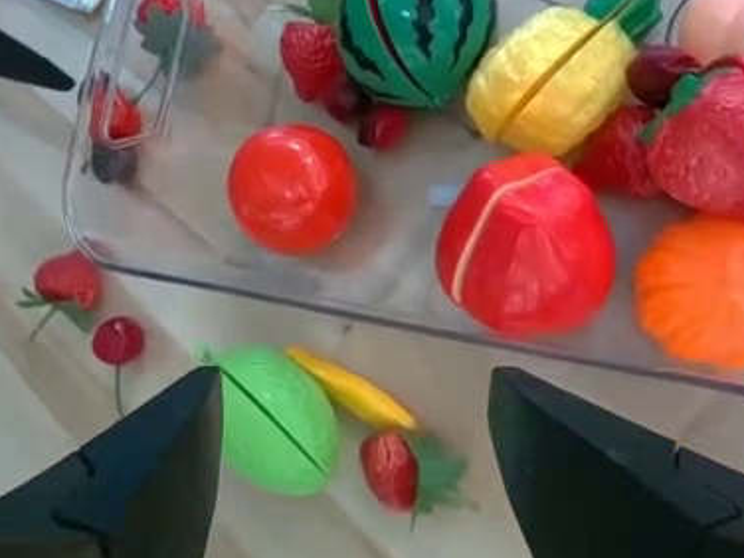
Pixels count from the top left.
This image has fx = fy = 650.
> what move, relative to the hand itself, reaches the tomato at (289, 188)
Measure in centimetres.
2.0 centimeters left, 0.1 centimeters up, 15.9 centimeters forward
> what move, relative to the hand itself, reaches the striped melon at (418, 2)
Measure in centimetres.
2.9 centimeters right, 7.0 centimeters up, 16.6 centimeters forward
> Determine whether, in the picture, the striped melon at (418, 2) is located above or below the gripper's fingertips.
above
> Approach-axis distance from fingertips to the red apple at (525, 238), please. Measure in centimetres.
10.3 centimeters
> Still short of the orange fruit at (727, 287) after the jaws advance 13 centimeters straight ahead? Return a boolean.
false
